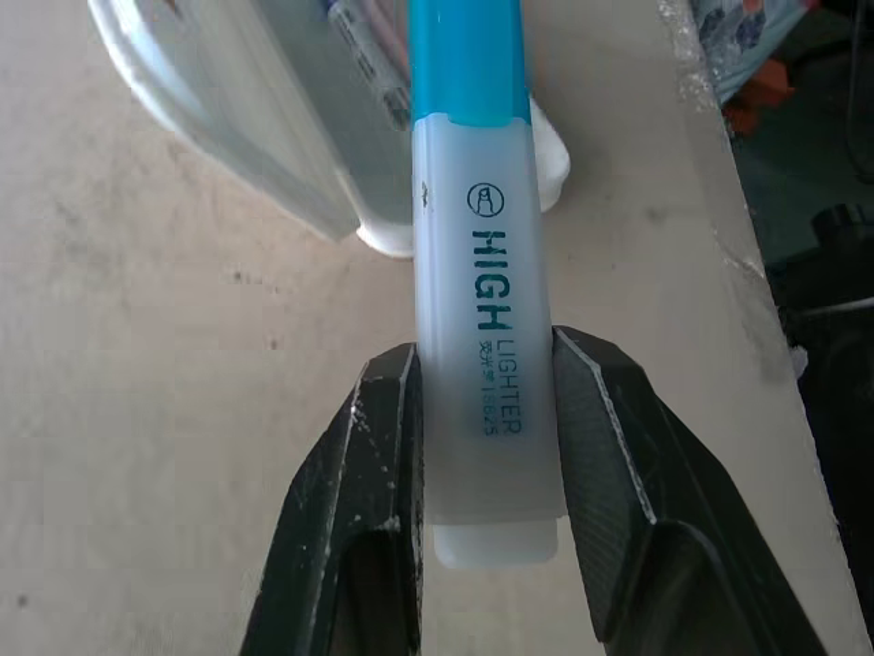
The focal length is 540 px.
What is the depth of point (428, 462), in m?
0.092
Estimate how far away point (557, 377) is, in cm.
9.5
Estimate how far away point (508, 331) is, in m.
0.097
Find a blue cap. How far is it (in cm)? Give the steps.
Position in the image: (466, 41)
Edge pixels: (412, 65), (523, 60)
Size in pixels = sqrt((523 - 412)**2 + (65 - 60)**2) = 111 px
Real size ~ 2.3 cm
Depth = focal length * real size / size in pixels = 540 * 2.3 / 111 = 11.2 cm
